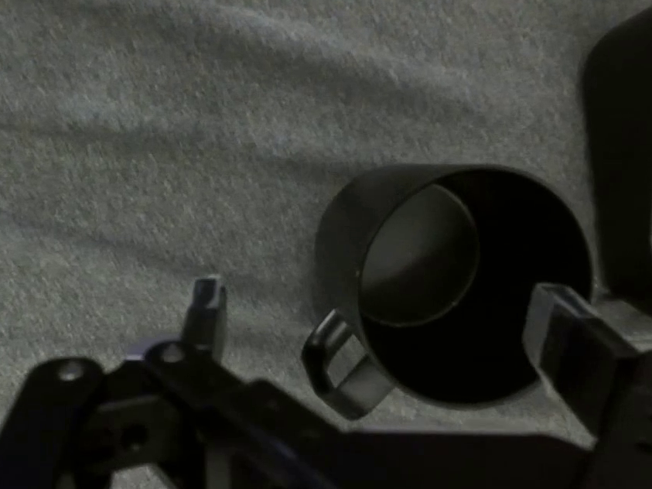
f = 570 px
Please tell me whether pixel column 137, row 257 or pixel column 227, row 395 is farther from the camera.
pixel column 137, row 257

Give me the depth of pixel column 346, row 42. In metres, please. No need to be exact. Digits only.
0.28

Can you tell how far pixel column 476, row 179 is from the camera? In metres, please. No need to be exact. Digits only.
0.25

